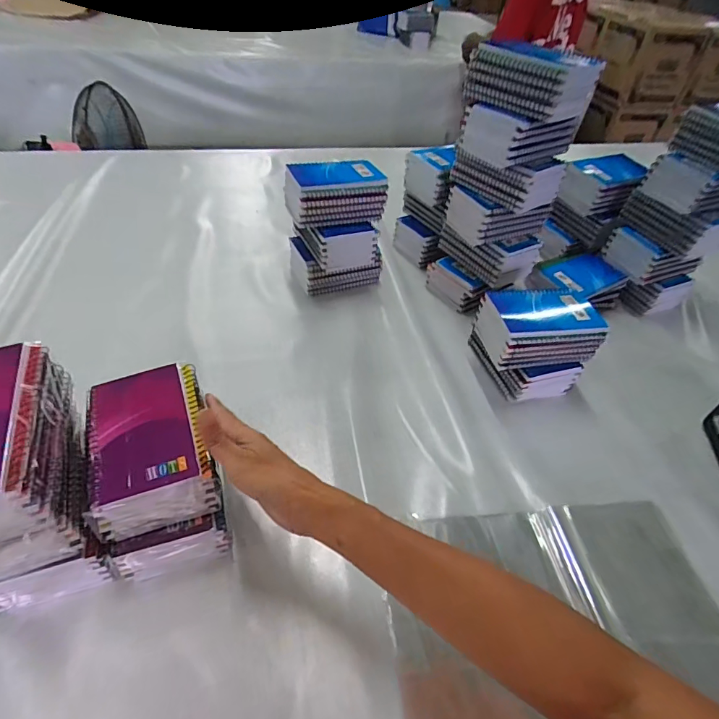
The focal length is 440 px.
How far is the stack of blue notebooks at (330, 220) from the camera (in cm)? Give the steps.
Endpoints: (336, 160), (336, 293)
True span ≈ 20.6 cm
Apparent span = 293 − 160 = 133 px
Distance from the camera = focal length × true span ÷ apparent span = 440 × 20.6 ÷ 133 = 68.2 cm
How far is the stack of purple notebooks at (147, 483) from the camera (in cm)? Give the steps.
Endpoints: (157, 367), (157, 570)
True span ≈ 18.9 cm
Apparent span = 570 − 367 = 203 px
Distance from the camera = focal length × true span ÷ apparent span = 440 × 18.9 ÷ 203 = 41.0 cm
